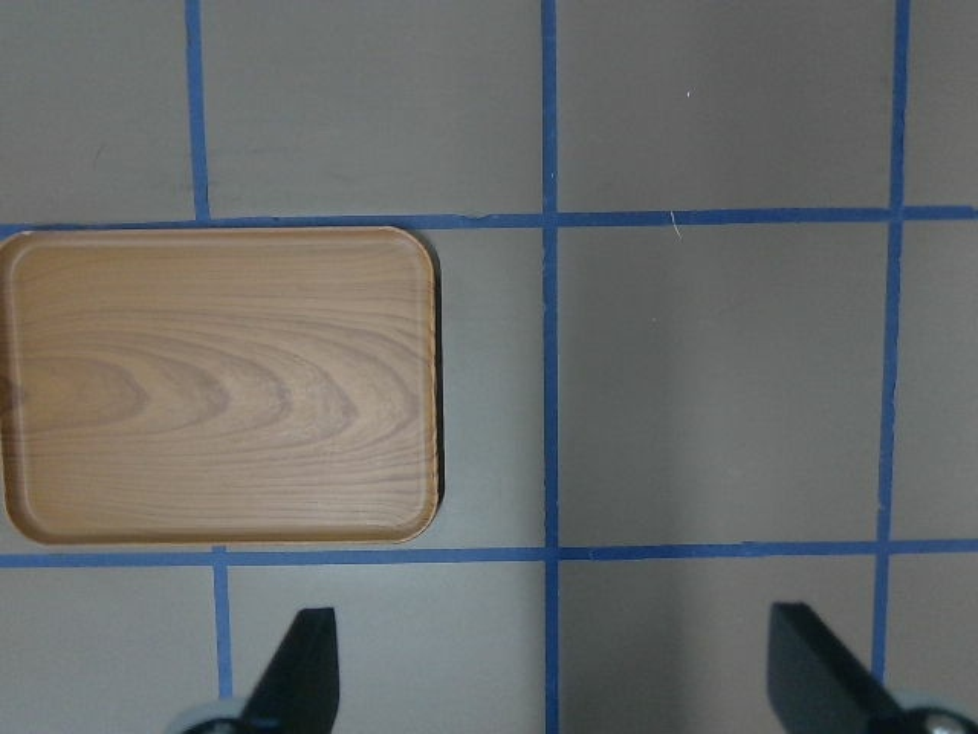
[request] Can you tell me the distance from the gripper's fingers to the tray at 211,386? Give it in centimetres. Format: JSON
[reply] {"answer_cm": 40.9}
